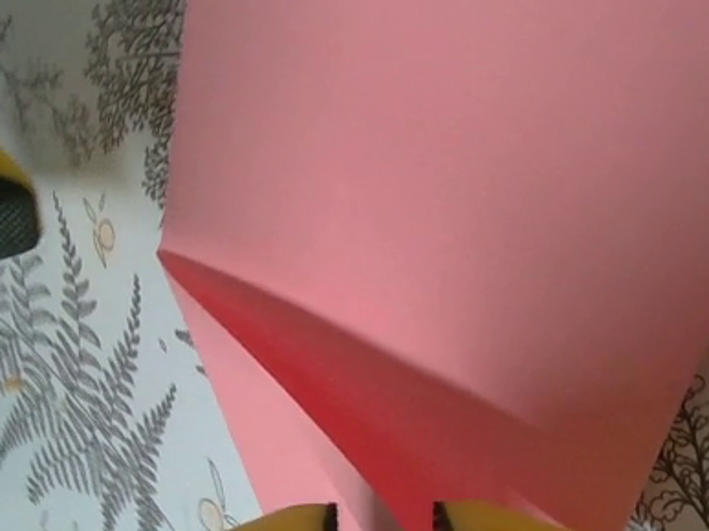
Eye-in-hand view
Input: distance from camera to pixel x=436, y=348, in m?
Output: 0.114 metres
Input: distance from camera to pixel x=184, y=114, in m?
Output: 0.156 metres
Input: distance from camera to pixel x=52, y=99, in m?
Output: 0.194 metres
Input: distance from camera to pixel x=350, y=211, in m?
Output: 0.125 metres
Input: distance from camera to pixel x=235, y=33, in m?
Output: 0.141 metres
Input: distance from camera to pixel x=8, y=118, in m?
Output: 0.211 metres
